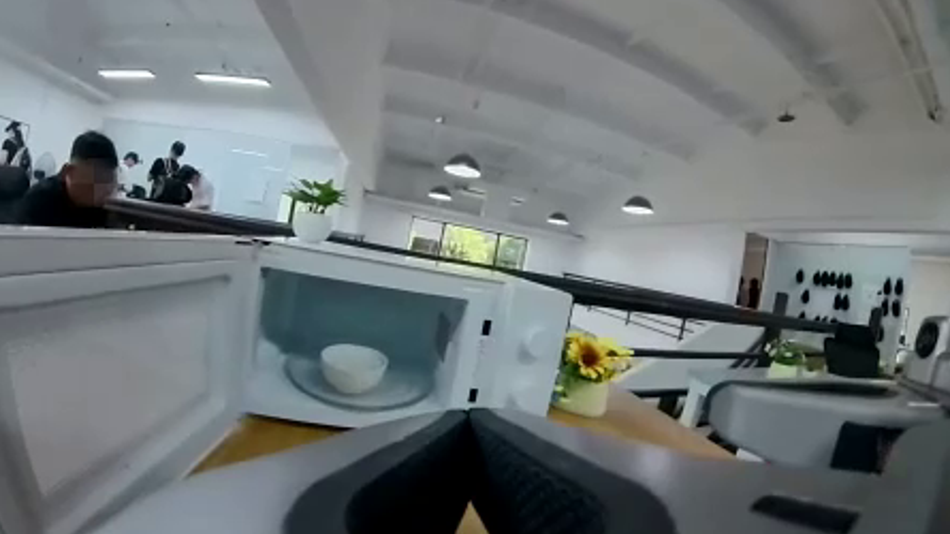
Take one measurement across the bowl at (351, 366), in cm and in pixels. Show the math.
Physical size ≈ 9.0 cm
Opposite edges: (323, 370), (385, 370)
Apparent size = 385 - 323 = 62 px
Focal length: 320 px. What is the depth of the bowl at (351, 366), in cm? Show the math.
Distance = focal length * physical size / apparent size = 320 * 9.0 / 62 = 46.5 cm
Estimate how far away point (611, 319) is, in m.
6.13
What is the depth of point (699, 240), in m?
5.09
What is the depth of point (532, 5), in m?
2.91
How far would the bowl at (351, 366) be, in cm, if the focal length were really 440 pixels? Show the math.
Distance = focal length * physical size / apparent size = 440 * 9.0 / 62 = 63.9 cm
